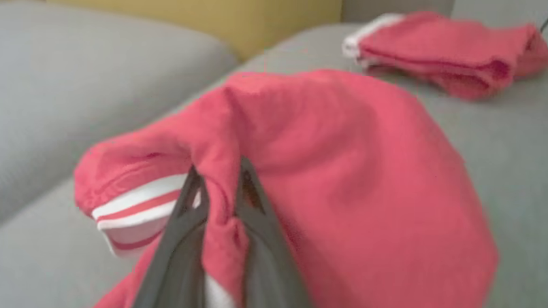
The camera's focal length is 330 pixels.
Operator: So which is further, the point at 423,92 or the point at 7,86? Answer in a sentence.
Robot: It's the point at 7,86.
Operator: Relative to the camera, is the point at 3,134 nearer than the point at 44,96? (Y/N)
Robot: Y.
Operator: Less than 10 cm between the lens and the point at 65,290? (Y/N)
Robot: N.
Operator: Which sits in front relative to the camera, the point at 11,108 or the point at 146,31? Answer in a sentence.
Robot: The point at 11,108 sits closer.
